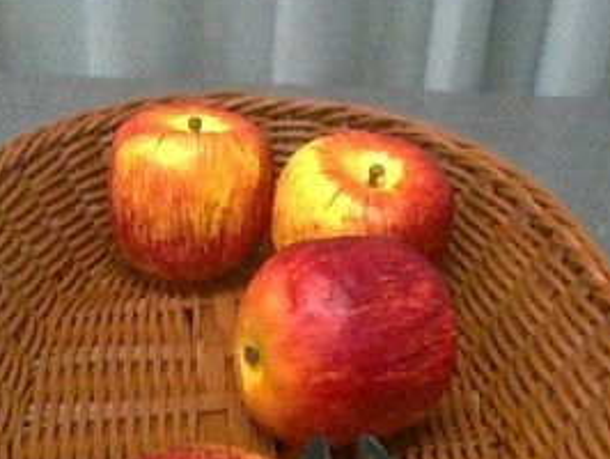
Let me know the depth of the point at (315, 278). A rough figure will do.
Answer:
11in
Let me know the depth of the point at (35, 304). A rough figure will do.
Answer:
14in
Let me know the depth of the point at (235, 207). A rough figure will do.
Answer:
14in
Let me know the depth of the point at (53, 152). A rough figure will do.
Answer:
15in
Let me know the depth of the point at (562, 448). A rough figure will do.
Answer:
11in
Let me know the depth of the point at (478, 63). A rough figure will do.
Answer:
27in
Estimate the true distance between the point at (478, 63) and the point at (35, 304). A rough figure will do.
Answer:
16in
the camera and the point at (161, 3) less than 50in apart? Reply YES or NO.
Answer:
YES
